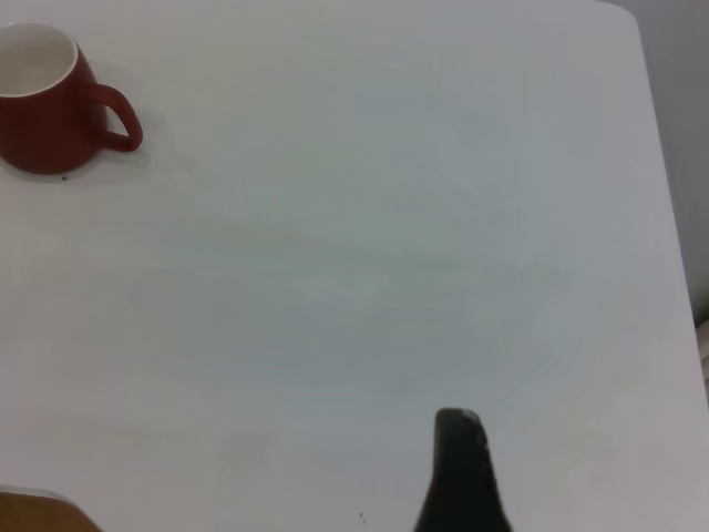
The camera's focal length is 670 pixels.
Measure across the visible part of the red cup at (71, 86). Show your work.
Real size ≈ 10.4 cm
Edges: (71, 38), (71, 169)
Apparent size = 169 − 38 = 131 px
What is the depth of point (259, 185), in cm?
57.0
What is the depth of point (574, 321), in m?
0.53
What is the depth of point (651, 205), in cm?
59.5
